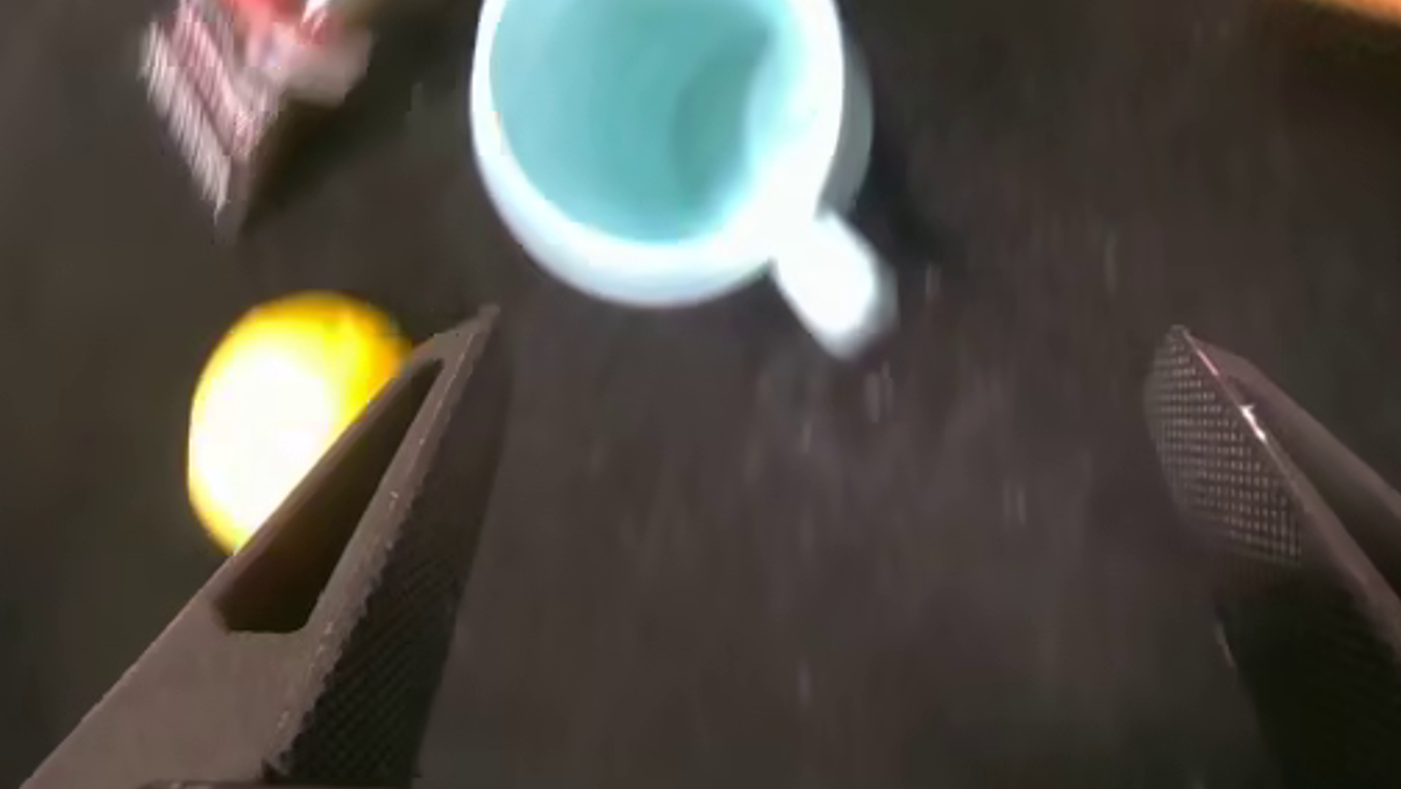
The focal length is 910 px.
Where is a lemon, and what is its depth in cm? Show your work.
Pixel: (312, 351)
Opposite edges: (190, 490), (355, 303)
Apparent size = √((355 − 190)² + (490 − 303)²) = 249 px
Real size ≈ 7.8 cm
Distance from the camera = focal length × real size / apparent size = 910 × 7.8 / 249 = 28.5 cm
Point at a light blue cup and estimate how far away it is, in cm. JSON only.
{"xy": [610, 195], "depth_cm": 20.9}
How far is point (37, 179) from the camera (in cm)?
33.4
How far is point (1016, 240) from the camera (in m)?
0.261
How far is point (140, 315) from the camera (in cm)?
33.4
